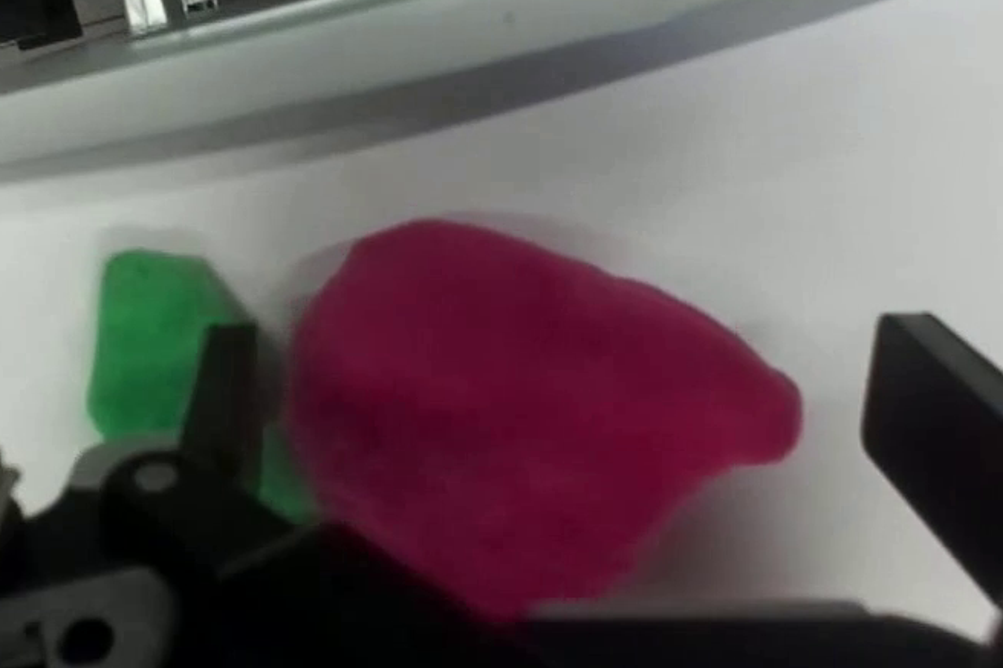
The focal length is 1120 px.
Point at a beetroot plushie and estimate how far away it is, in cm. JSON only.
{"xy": [522, 411], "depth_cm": 14.6}
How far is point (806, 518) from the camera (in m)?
0.194
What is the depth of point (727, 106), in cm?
17.7
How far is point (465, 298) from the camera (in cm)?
15.2
